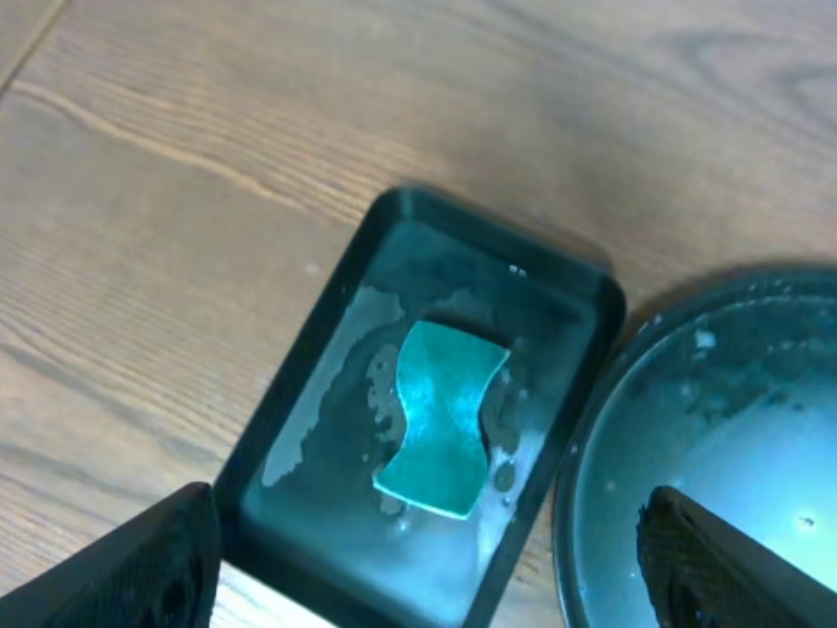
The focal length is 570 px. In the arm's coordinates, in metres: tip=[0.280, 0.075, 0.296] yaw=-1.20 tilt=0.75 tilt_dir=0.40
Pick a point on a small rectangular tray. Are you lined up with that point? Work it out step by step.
Small rectangular tray: at (377, 560)
Where the gripper would land if it went straight down: (437, 494)
Error right in the image ~ -0.040 m
Error up in the image ~ -0.042 m
Image right, in the arm's axes = (cos(yaw), sin(yaw)) = (cos(-1.20), sin(-1.20)) = (0.362, -0.932)
Image up, in the arm's axes = (-sin(yaw), cos(yaw)) = (0.932, 0.362)
Move = error right * image right + error up * image up = -0.040 * (0.362, -0.932) + (-0.042) * (0.932, 0.362) = (-0.054, 0.022) m
Goal = tip + move = (0.280, 0.075) + (-0.054, 0.022) = (0.226, 0.097) m
Length of the move = sqrt((-0.054)**2 + 0.022**2) = 0.058 m
Lined up (within 0.02 m)? 0.058 >= 0.02, so no
